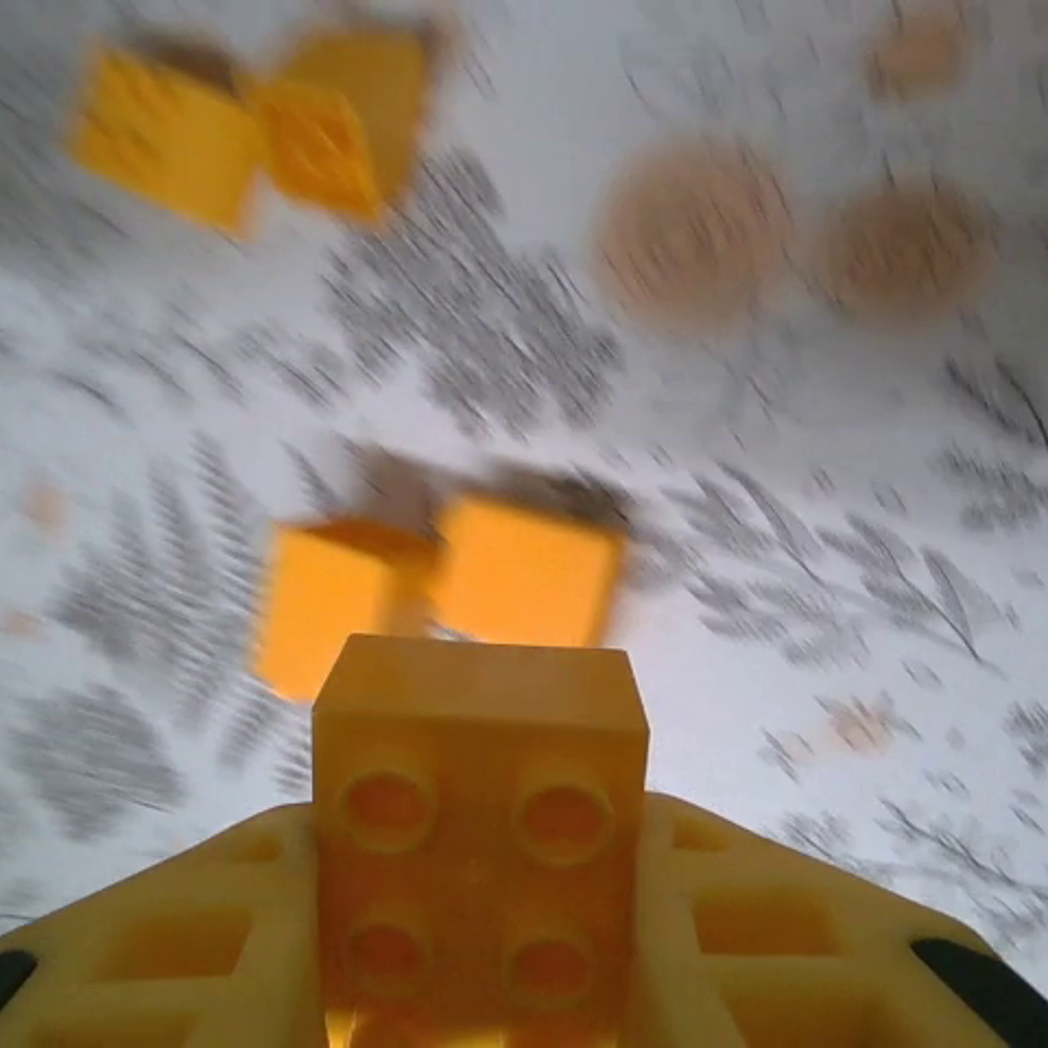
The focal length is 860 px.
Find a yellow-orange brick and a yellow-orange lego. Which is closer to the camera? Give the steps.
Yellow-orange brick: pixel (479, 769), depth ≈ 7.8 cm
Yellow-orange lego: pixel (527, 577), depth ≈ 19.1 cm
Depths: 7.8 < 19.1
Closer: yellow-orange brick
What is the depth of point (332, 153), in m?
0.198
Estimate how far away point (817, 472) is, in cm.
17.9
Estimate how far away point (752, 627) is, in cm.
18.8
